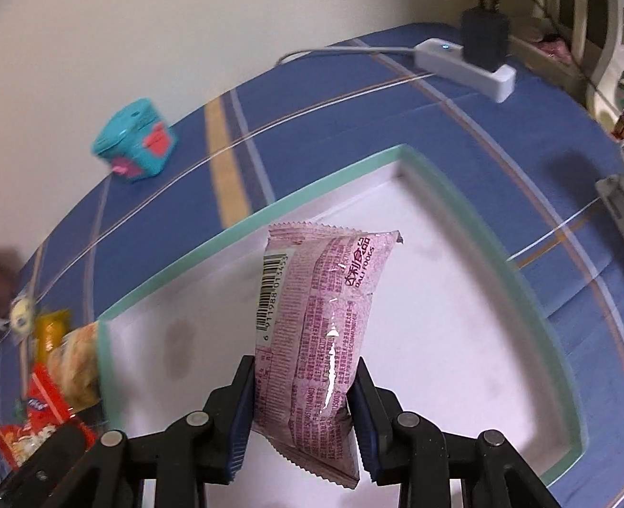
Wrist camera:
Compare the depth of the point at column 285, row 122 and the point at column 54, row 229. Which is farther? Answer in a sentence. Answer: Of the two, the point at column 285, row 122 and the point at column 54, row 229, the farther is the point at column 54, row 229.
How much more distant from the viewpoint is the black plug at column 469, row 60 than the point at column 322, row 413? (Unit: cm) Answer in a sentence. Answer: The depth gap between the point at column 322, row 413 and the farther black plug at column 469, row 60 is 14.6 centimetres.
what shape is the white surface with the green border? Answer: it looks like a rectangle with rounded corners.
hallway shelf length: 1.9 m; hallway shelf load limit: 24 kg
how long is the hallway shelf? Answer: 1.9 m
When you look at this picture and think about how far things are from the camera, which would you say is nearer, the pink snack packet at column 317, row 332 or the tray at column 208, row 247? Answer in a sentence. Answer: Comparing the pink snack packet at column 317, row 332 with the tray at column 208, row 247, the nearer to the camera is the pink snack packet.
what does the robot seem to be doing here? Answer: it seems to be using its gripper to pick up or put down a packet over a board or tray.
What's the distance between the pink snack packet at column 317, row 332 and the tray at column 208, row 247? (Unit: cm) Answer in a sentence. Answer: The 3D distance between the pink snack packet at column 317, row 332 and the tray at column 208, row 247 comes to 14.3 centimetres.
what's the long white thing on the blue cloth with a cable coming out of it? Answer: a power strip
